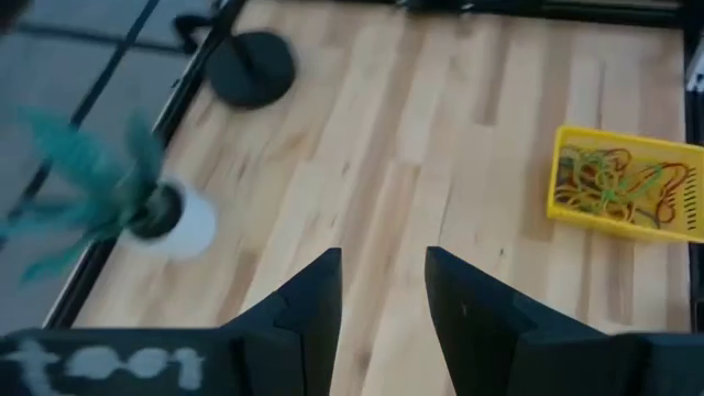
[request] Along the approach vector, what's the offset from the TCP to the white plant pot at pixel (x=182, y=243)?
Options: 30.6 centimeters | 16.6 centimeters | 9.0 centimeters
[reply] 30.6 centimeters
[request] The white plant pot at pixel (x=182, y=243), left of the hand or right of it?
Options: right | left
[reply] left
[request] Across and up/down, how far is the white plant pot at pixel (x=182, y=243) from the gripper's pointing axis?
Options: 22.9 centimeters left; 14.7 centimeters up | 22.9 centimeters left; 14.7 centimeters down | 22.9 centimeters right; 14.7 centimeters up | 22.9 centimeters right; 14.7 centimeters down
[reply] 22.9 centimeters left; 14.7 centimeters down
